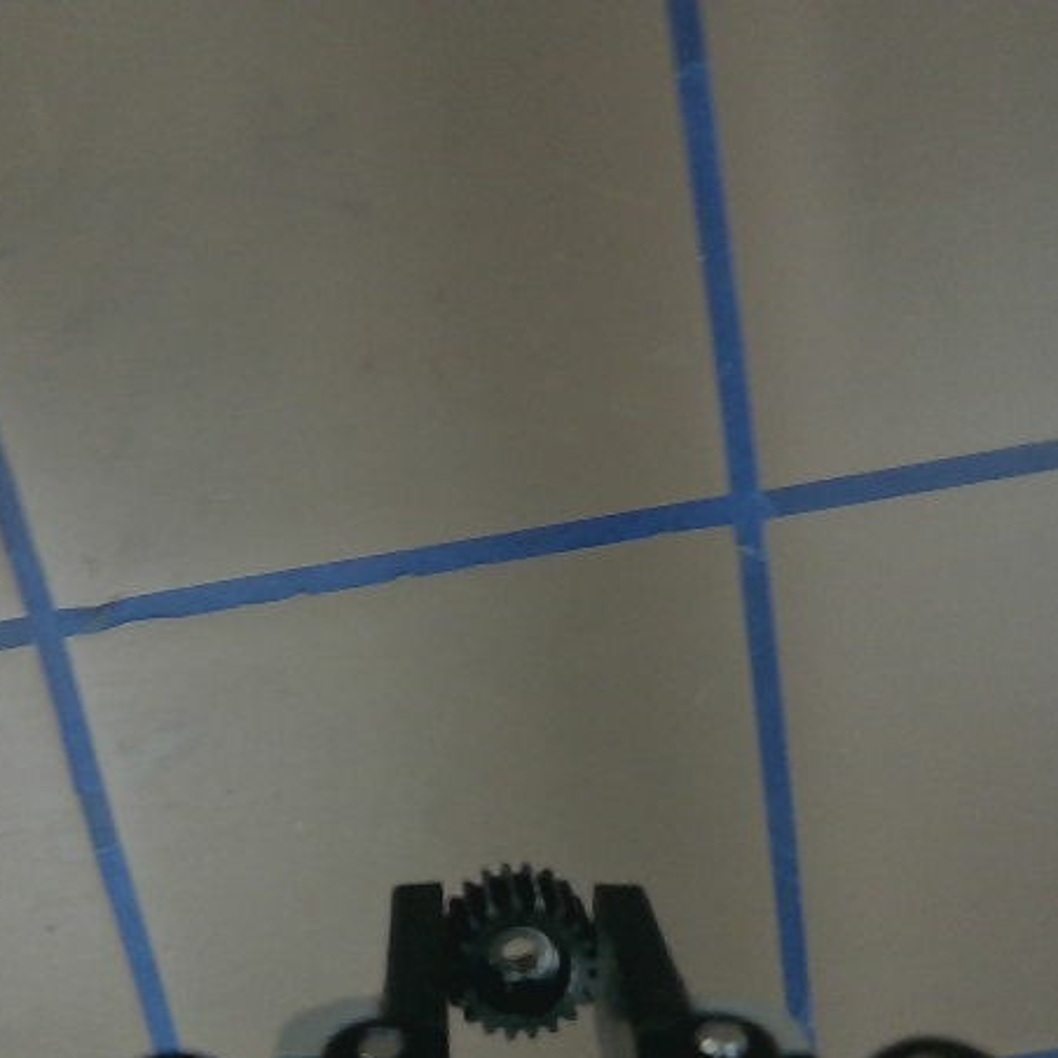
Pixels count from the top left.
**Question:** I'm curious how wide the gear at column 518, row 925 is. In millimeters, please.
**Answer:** 18

